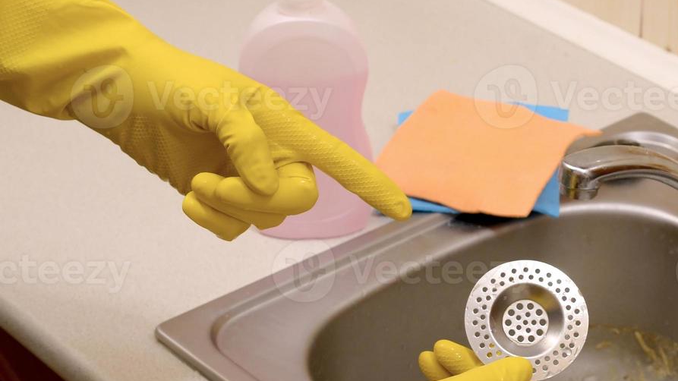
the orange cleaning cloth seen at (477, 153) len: 0.17 metres.
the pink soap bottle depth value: 1.36 metres.
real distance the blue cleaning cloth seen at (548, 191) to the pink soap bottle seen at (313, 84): 0.19 metres.
